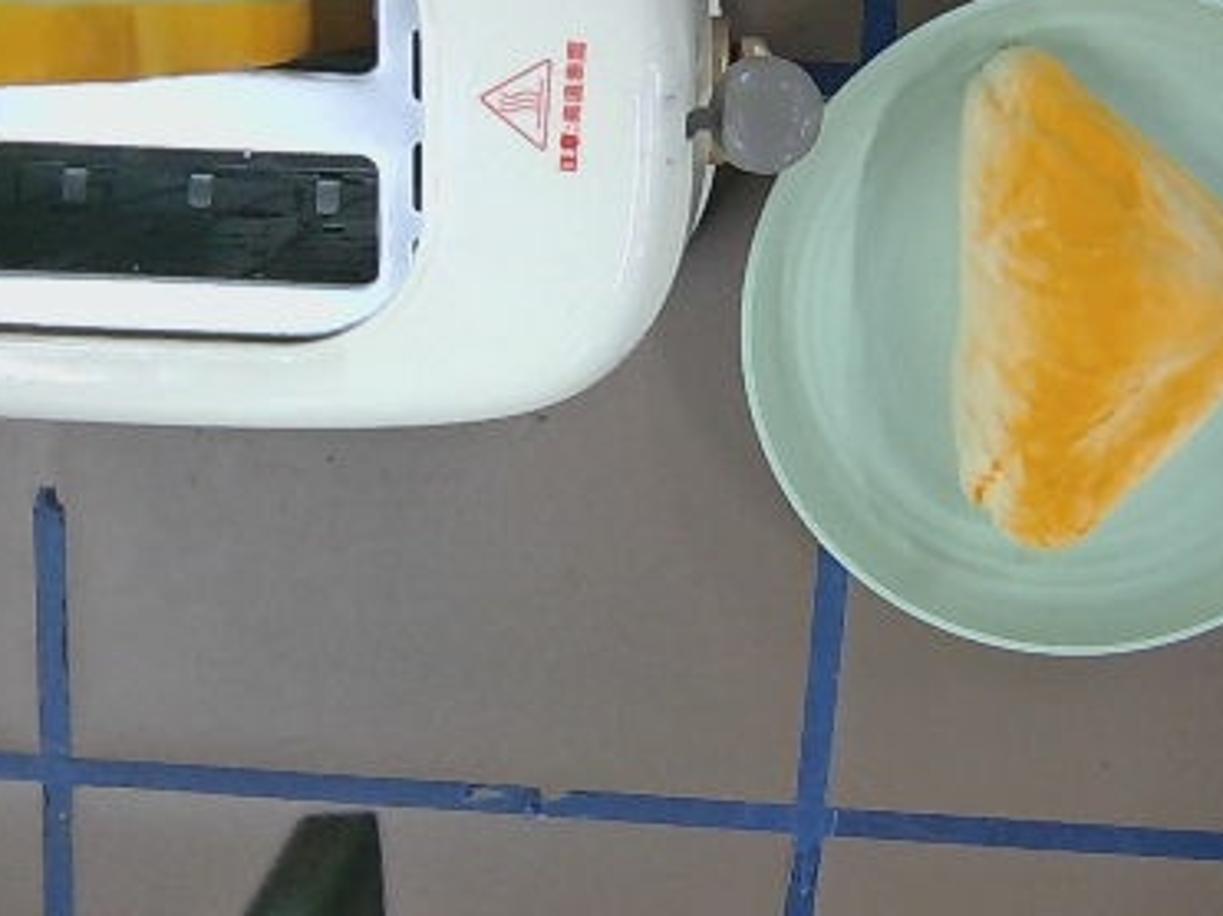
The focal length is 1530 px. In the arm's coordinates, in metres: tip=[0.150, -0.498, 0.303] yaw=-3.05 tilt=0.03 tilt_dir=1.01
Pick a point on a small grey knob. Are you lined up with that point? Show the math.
Small grey knob: at (769, 107)
Spot straight below the gripper: (784, 352)
Gap right in the image ~ -0.003 m
Gap up in the image ~ 0.074 m
Image right, in the arm's axes = (cos(yaw), sin(yaw)) = (cos(-3.05), sin(-3.05)) = (-0.996, -0.091)
Image up, in the arm's axes = (-sin(yaw), cos(yaw)) = (0.091, -0.996)
Move = gap right * image right + gap up * image up = -0.003 * (-0.996, -0.091) + 0.074 * (0.091, -0.996) = (0.010, -0.073) m
New position = tip + move = (0.150, -0.498) + (0.010, -0.073) = (0.160, -0.571) m
Length of the move = sqrt(0.010**2 + (-0.073)**2) = 0.074 m
Lined up (within 0.02 m)? 0.074 >= 0.02, so no
